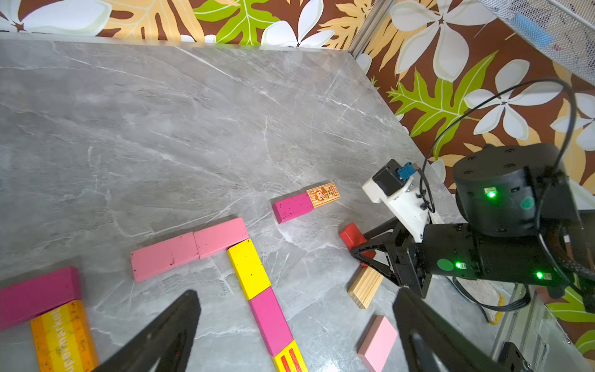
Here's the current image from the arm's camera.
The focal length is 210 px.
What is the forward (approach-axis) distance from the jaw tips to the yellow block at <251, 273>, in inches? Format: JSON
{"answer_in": 4.6}
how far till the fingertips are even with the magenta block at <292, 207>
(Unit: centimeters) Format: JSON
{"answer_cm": 20.2}
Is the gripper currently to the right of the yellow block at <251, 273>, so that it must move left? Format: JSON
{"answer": true}
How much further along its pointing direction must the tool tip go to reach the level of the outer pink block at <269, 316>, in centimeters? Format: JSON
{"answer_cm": 8.7}
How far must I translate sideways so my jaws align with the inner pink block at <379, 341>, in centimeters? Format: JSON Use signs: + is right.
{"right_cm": 11.2}
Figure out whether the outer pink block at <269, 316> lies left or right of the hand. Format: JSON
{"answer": "left"}
